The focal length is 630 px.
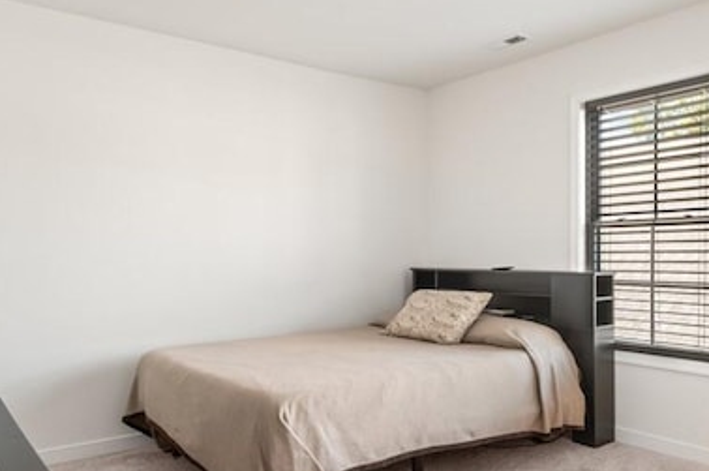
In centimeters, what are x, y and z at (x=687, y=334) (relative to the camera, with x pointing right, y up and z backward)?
(188, -56, -344)

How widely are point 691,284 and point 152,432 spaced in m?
3.05

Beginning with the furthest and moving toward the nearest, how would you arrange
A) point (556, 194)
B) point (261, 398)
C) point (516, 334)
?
point (556, 194) → point (516, 334) → point (261, 398)

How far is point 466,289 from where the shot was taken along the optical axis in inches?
174

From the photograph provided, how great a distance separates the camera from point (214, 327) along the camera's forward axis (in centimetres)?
400

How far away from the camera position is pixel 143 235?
12.4 ft

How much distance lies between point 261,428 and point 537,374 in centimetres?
159

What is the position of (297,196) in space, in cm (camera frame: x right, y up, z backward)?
(-39, 26, -442)

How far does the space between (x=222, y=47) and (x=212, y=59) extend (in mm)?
101

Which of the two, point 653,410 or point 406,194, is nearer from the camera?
point 653,410

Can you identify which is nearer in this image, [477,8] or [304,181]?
[477,8]

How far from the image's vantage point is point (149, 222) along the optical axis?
12.4ft

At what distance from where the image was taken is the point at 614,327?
3727 millimetres

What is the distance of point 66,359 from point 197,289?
836 mm

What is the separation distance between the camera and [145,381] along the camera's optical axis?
134 inches

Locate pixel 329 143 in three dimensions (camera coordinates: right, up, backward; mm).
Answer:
(-176, 648, -4602)

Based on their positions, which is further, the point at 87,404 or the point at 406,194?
the point at 406,194

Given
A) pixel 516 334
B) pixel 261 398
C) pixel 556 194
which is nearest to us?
pixel 261 398

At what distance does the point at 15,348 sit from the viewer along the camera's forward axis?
3.35 metres

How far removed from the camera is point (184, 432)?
9.25 feet

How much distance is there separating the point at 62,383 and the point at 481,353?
2279mm

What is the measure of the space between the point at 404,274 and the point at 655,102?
2179mm

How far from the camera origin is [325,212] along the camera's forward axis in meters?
4.56
